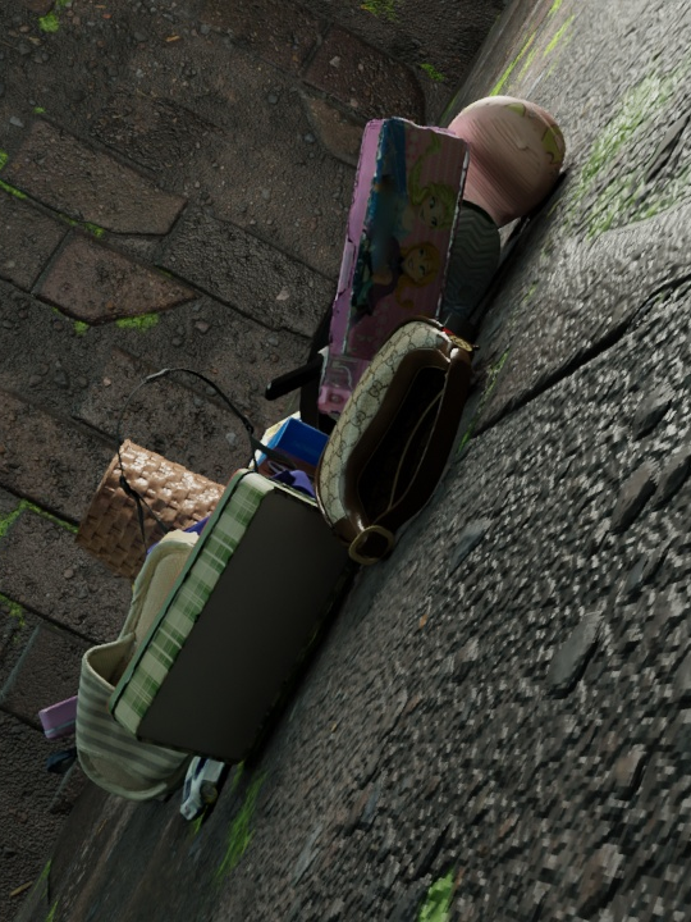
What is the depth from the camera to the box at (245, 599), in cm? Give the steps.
Opposite edges: (307, 496), (169, 749)
Actual size across the line of sight ≈ 20.8 cm
Apparent size = √((307 - 169)² + (749 - 496)²) = 288 px
Focal length ≈ 1170 px
Distance from the camera = focal length × actual size / apparent size = 1170 × 20.8 / 288 = 84.5 cm
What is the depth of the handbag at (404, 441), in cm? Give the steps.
Opposite edges: (465, 341), (347, 553)
Actual size across the line of sight ≈ 16.3 cm
Apparent size = √((465 - 347)² + (553 - 341)²) = 243 px
Distance from the camera = focal length × actual size / apparent size = 1170 × 16.3 / 243 = 78.5 cm
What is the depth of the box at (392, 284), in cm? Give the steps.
Opposite edges: (391, 118), (336, 414)
Actual size across the line of sight ≈ 22.8 cm
Apparent size = √((391 - 336)² + (414 - 118)²) = 301 px
Distance from the camera = focal length × actual size / apparent size = 1170 × 22.8 / 301 = 88.6 cm
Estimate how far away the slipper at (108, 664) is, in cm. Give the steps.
Opposite edges: (156, 543), (147, 801)
Actual size across the line of sight ≈ 20.5 cm
Apparent size = √((156 - 147)² + (801 - 543)²) = 258 px
Distance from the camera = focal length × actual size / apparent size = 1170 × 20.5 / 258 = 93.0 cm
